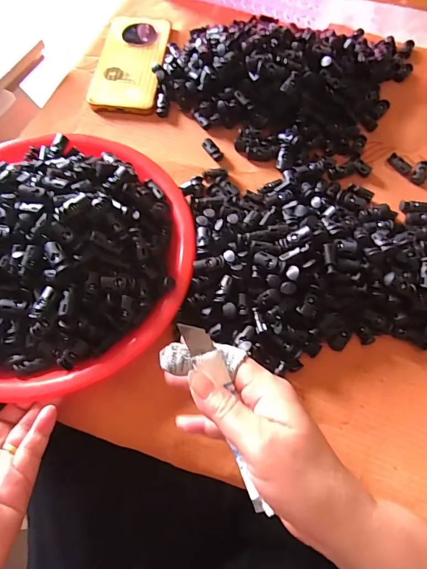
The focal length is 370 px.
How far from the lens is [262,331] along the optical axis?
0.999ft

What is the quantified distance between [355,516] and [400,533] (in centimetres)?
2.6

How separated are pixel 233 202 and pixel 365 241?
131 millimetres

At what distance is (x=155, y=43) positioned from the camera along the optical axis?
47.6cm

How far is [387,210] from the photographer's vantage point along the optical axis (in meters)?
0.36

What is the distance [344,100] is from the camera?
0.40m

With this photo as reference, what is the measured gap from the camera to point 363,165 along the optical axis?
0.40m

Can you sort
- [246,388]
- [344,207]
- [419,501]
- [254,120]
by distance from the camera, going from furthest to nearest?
[254,120] → [344,207] → [419,501] → [246,388]

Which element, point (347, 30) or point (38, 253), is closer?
point (38, 253)

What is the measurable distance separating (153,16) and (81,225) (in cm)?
37.8

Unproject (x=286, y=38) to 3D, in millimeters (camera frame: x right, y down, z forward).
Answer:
(79, -267, 406)

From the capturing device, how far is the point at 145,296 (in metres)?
0.31

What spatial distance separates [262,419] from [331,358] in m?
0.13

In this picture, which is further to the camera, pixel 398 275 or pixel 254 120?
pixel 254 120

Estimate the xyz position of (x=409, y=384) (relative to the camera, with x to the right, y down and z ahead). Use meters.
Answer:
(0.166, 0.085, 0.316)

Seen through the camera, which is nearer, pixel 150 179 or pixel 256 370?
pixel 256 370

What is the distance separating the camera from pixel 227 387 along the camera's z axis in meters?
0.23

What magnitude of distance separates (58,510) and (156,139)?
0.38 metres

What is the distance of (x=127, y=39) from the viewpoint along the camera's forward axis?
18.74 inches

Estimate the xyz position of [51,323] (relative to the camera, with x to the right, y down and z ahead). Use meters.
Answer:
(-0.127, 0.031, 0.292)

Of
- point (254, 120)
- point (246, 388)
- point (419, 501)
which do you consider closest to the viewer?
point (246, 388)

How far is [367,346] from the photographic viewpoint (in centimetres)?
32.6

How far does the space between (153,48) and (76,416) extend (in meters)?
0.44
